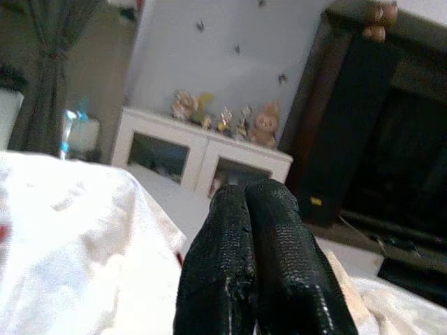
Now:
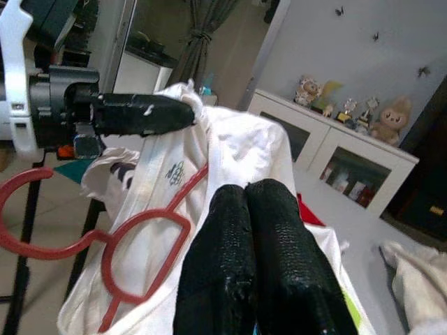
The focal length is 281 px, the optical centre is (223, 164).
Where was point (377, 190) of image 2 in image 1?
hidden
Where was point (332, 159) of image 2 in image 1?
[218, 170]
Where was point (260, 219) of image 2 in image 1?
on the gripper
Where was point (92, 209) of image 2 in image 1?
out of view
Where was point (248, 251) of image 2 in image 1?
on the gripper
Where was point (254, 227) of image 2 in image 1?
on the gripper
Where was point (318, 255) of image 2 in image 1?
on the gripper
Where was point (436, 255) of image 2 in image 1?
hidden
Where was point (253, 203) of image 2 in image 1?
on the gripper
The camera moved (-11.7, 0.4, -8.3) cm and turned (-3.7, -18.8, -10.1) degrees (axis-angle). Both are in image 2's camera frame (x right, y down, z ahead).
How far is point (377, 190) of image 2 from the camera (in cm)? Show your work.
Match in image 1: hidden, so can't triangulate
Depth by eye: about 125.3 cm
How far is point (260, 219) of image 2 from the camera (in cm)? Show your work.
Match in image 1: it moves with the camera, so can't triangulate
Depth by eye: about 7.5 cm
